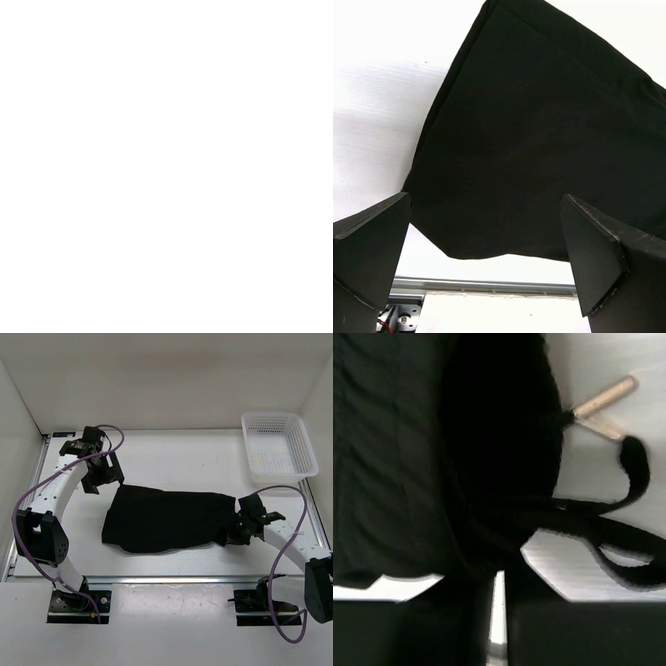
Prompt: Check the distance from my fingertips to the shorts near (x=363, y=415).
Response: roughly 77 millimetres

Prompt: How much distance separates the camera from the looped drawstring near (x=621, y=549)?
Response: roughly 140 millimetres

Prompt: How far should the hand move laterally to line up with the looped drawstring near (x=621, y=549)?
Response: 49 millimetres right

